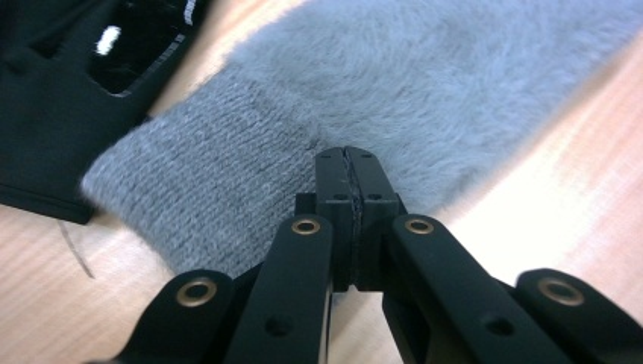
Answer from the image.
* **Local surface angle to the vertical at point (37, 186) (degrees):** 84
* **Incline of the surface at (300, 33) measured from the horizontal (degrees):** 4
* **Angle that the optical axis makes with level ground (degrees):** 74
